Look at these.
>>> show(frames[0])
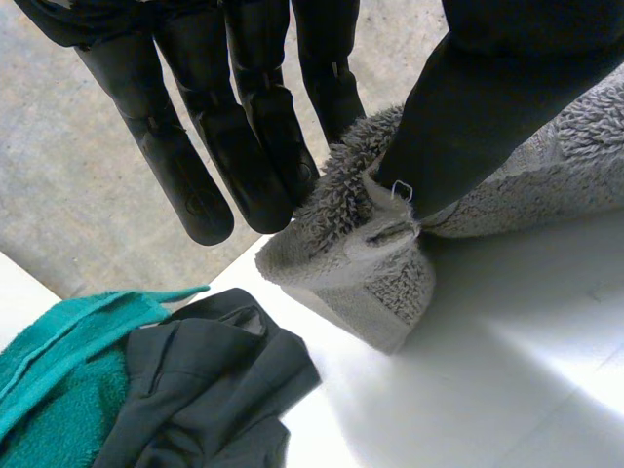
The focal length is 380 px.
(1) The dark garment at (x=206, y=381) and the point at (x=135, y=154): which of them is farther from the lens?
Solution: The point at (x=135, y=154).
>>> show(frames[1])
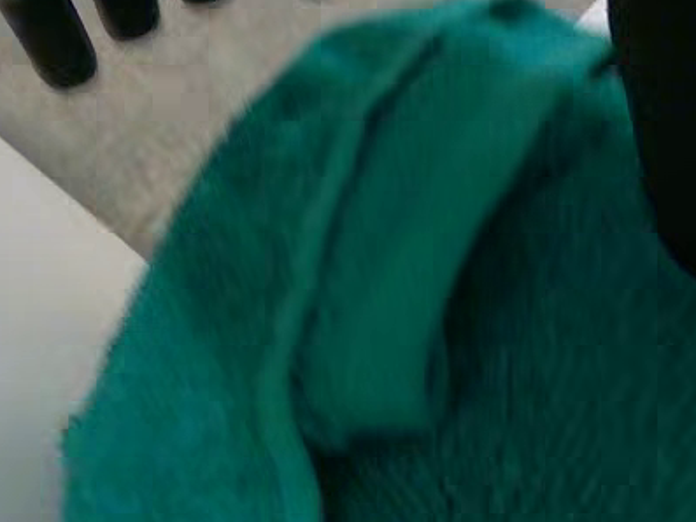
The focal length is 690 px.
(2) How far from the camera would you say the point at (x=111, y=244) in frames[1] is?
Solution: 0.458 metres.
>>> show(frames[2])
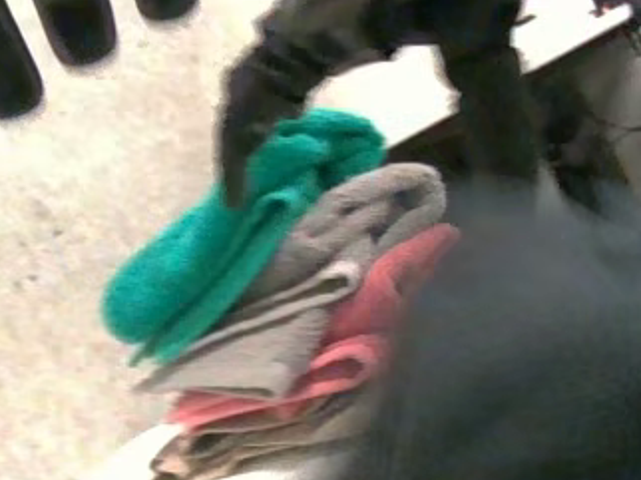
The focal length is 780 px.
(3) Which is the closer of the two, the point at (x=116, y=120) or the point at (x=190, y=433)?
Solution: The point at (x=190, y=433).
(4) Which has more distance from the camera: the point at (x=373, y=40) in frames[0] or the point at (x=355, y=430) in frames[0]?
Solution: The point at (x=373, y=40) in frames[0].
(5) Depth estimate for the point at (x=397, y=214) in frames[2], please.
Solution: 0.540 metres.
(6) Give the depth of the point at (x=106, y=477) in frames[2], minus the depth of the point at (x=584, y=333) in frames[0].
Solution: 0.591 metres.
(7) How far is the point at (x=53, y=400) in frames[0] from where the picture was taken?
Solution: 0.252 metres.
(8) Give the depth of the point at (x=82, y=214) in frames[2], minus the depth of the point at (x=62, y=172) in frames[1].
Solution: 0.470 metres.
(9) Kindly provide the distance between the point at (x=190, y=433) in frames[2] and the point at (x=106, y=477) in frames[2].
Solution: 0.243 metres.
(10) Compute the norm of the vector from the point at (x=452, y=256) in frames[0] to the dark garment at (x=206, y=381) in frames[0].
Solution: 0.182 metres.
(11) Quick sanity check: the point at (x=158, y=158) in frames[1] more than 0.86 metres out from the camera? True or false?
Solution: False.
